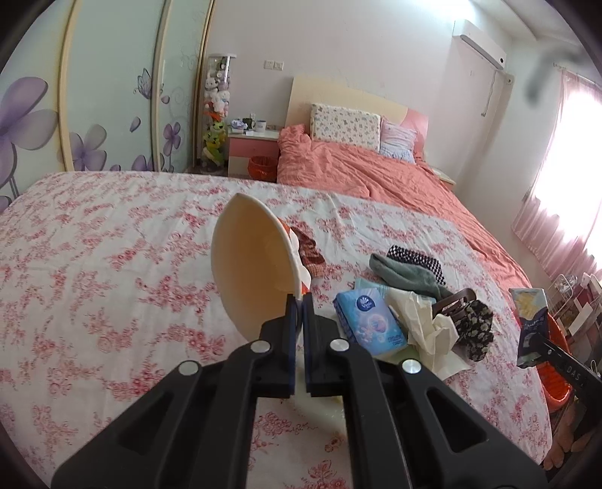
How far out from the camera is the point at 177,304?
0.20 meters

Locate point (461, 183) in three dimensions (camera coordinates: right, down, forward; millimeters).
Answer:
(2275, -873, 2590)

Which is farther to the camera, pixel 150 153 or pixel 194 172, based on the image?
pixel 194 172

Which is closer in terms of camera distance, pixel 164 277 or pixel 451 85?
pixel 164 277

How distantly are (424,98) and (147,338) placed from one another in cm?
284.2

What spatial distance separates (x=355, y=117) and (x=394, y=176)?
74.6cm

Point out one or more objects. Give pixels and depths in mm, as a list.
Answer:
- crushed paper cup (248,263): 152 mm

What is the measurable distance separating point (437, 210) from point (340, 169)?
2.207 feet

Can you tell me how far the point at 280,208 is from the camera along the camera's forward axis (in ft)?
1.22

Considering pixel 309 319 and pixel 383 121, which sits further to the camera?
pixel 383 121

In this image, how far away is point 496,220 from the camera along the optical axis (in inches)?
82.47

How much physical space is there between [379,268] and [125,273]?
1.011ft

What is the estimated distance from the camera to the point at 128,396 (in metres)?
0.12

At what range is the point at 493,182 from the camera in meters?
2.12

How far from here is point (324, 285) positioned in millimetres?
261

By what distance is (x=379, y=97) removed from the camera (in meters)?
1.84

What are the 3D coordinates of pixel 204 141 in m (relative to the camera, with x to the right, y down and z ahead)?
(-0.893, -0.979, 1.887)

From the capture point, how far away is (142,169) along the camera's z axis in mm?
1178
